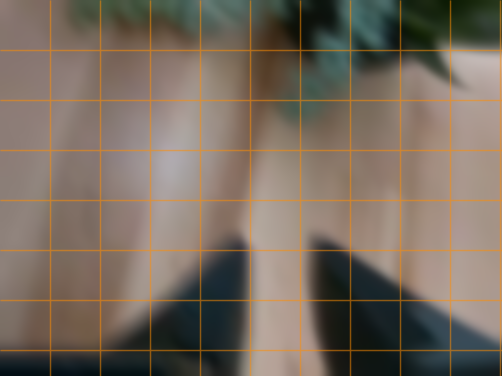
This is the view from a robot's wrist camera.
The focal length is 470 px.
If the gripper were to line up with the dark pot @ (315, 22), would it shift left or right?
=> right
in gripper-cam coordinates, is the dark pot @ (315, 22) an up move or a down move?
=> up
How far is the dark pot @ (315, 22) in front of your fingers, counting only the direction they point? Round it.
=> 0.13 m
